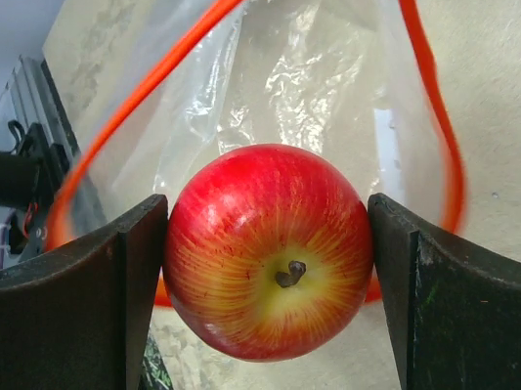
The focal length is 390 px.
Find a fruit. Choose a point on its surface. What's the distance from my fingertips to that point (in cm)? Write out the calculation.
Where the fingertips would meet: pixel (268, 201), depth ≈ 15.0 cm
Fruit: pixel (268, 265), depth ≈ 10.5 cm
Ahead = object depth − fingertip depth = 10.5 − 15.0 = -4.5 cm
Right of the fingertips ≈ 0.0 cm
Down from the fingertips ≈ 1.3 cm
Total distance = √(ahead² + right² + down²) = √((-4.5)² + 0.0² + 1.3²) = 4.7 cm
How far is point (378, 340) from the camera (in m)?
0.092
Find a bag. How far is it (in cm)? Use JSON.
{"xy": [285, 35], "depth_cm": 26.0}
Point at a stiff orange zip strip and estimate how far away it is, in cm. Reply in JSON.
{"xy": [60, 226], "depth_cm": 40.5}
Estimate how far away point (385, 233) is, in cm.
10.1
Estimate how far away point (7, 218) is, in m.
0.505
